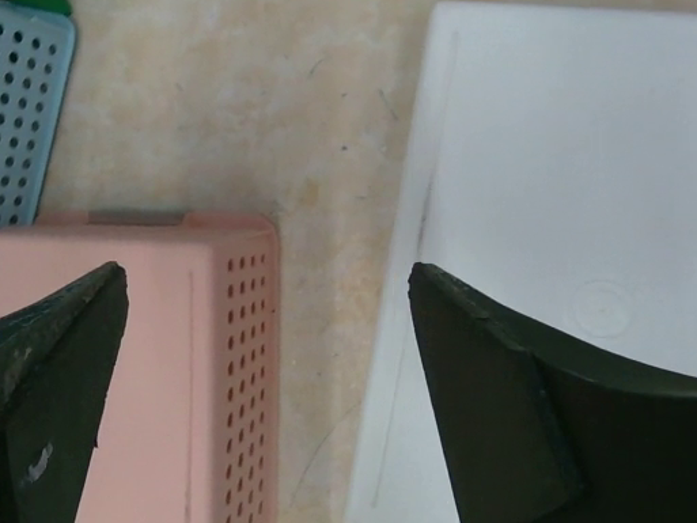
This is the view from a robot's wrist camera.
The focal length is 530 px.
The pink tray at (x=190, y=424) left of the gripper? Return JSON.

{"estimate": true}

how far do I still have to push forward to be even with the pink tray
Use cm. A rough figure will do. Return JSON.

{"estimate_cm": 1}

